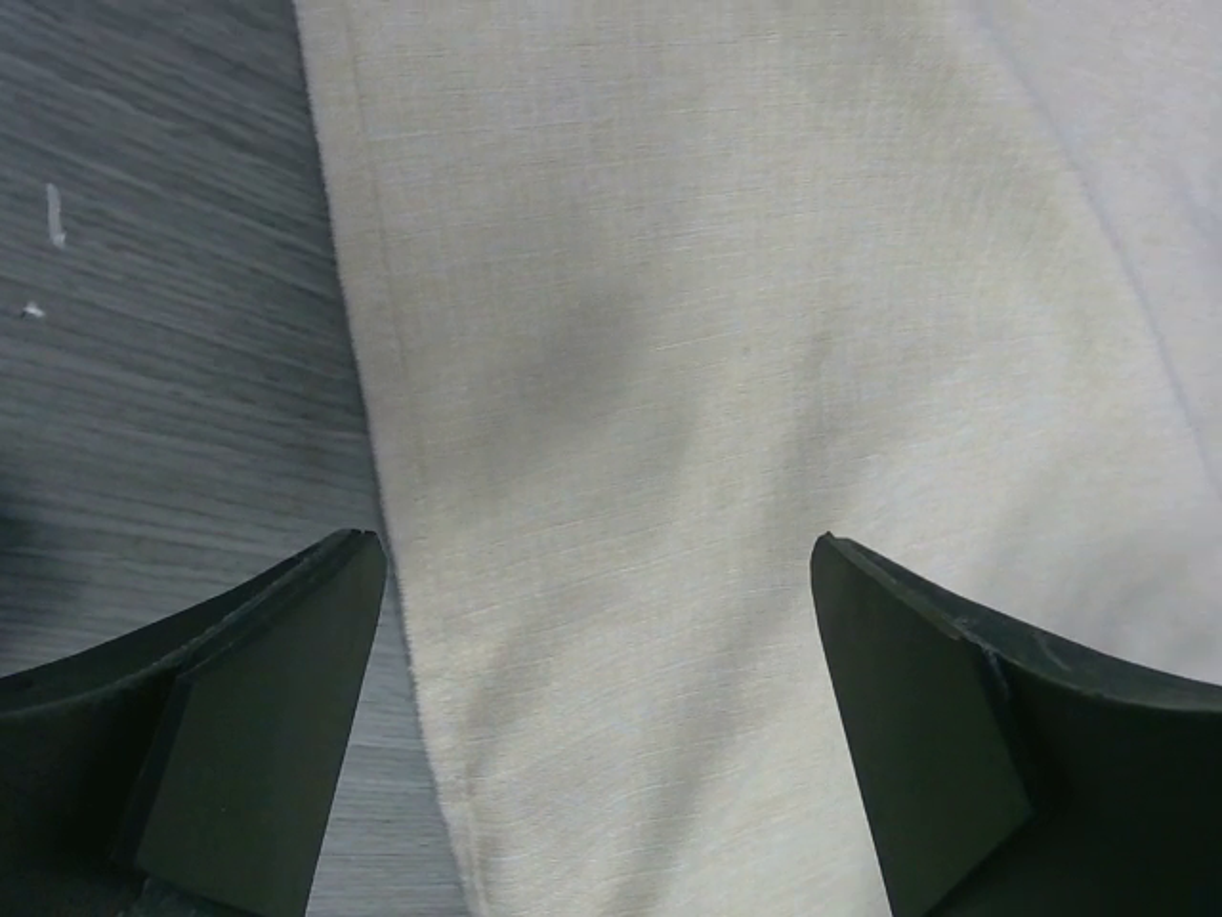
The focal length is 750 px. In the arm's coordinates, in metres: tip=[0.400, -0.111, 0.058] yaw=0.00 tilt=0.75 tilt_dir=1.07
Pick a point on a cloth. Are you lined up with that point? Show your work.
Cloth: at (722, 281)
Going straight down, the gripper lands at: (525, 497)
Offset right in the image ~ 0.054 m
Offset up in the image ~ 0.053 m
Image right, in the arm's axes = (cos(yaw), sin(yaw)) = (cos(0.00), sin(0.00)) = (1.000, 0.000)
Image up, in the arm's axes = (-sin(yaw), cos(yaw)) = (0.000, 1.000)
Move = offset right * image right + offset up * image up = 0.054 * (1.000, 0.000) + 0.053 * (0.000, 1.000) = (0.054, 0.053) m
Goal = tip + move = (0.400, -0.111) + (0.054, 0.053) = (0.454, -0.058) m
Length of the move = sqrt(0.054**2 + 0.053**2) = 0.076 m
Lined up (within 0.02 m)? 0.076 >= 0.02, so no
